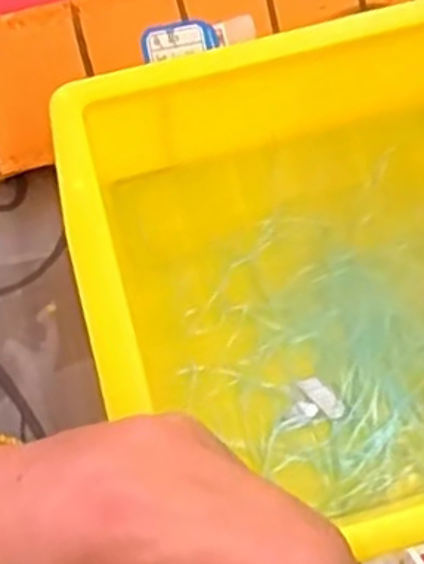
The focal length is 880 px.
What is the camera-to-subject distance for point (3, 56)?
1.194 feet

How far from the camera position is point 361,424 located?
0.34m

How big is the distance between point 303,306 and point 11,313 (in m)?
0.12

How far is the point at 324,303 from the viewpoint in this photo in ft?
1.18

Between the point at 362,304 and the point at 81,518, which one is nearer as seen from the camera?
the point at 81,518

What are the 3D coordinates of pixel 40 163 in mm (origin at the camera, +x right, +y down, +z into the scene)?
(-74, -51, 373)

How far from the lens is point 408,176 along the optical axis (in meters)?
0.38

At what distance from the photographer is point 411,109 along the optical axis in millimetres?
382

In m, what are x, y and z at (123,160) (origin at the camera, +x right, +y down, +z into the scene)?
(-0.037, -0.051, 0.364)

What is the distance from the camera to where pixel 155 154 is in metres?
0.37

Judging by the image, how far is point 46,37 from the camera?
1.201ft

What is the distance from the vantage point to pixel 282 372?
354 mm

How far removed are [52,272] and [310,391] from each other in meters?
0.12

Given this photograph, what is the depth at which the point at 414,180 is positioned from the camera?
1.246 ft

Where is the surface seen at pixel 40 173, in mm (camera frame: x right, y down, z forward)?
(-75, -47, 378)

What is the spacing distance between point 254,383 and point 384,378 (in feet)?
0.17

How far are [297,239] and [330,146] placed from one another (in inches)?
1.85

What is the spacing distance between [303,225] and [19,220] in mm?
122

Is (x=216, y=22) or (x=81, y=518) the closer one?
(x=81, y=518)

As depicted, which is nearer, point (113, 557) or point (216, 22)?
point (113, 557)
